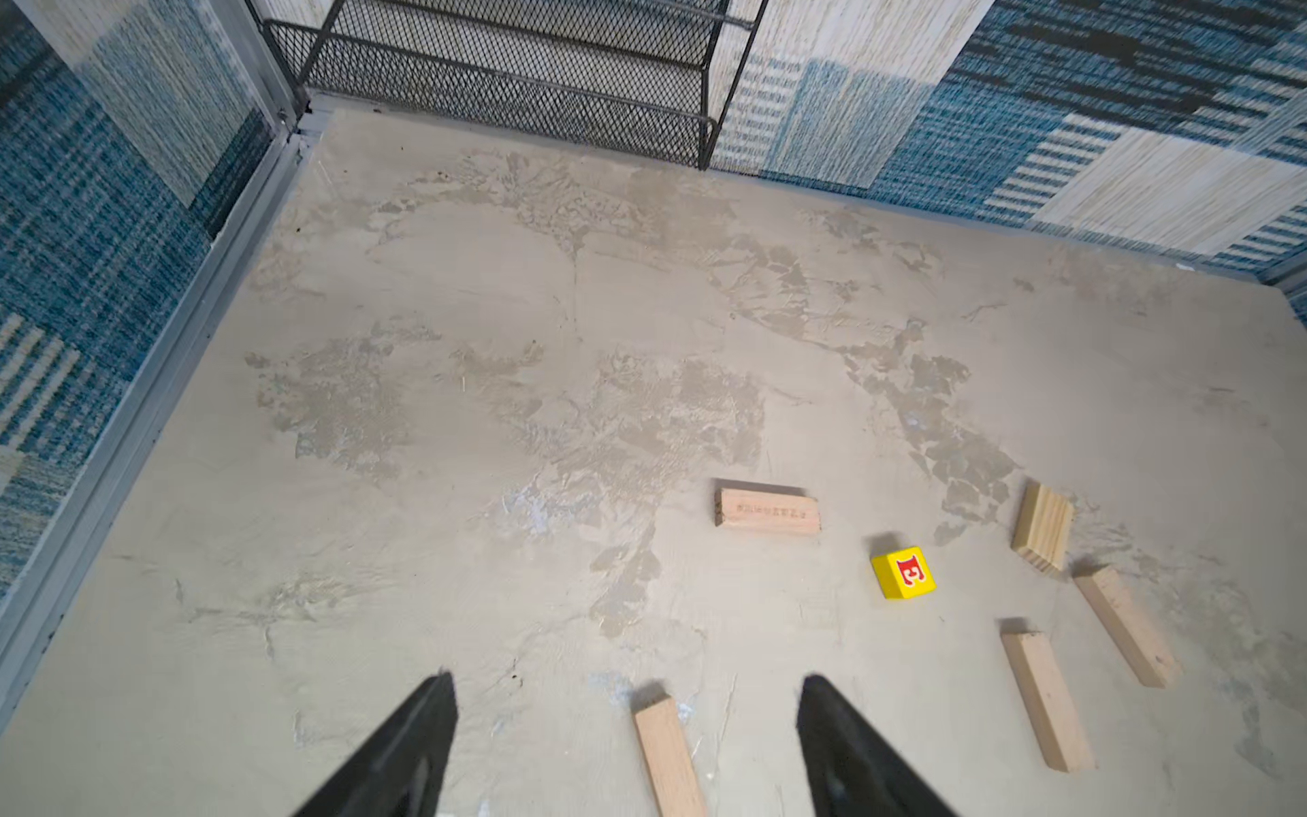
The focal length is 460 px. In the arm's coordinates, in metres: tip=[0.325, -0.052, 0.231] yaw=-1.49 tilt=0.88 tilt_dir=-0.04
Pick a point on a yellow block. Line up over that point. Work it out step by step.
Yellow block: at (900, 568)
Spot straight below the gripper: (574, 622)
Offset right in the picture ≈ 0.229 m
Offset up in the picture ≈ 0.030 m
Picture right, in the arm's axes = (cos(yaw), sin(yaw)) = (cos(-1.49), sin(-1.49)) = (0.081, -0.997)
Picture up, in the arm's axes = (-sin(yaw), cos(yaw)) = (0.997, 0.081)
Move = offset right × picture right + offset up × picture up = 0.229 × (0.081, -0.997) + 0.030 × (0.997, 0.081) = (0.048, -0.226) m
New position = tip + move = (0.325, -0.052) + (0.048, -0.226) = (0.373, -0.278) m
Distance to move = √(0.048² + (-0.226)²) = 0.231 m
Already lined up (within 0.02 m)? 0.231 ≥ 0.02, so no
